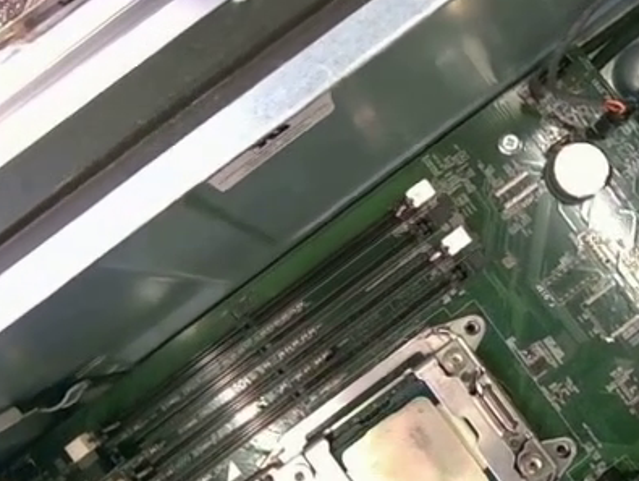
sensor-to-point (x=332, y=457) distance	22.5 centimeters.
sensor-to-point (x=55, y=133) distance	9.4 centimeters.
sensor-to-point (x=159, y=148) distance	9.3 centimeters.
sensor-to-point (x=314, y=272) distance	23.6 centimeters.
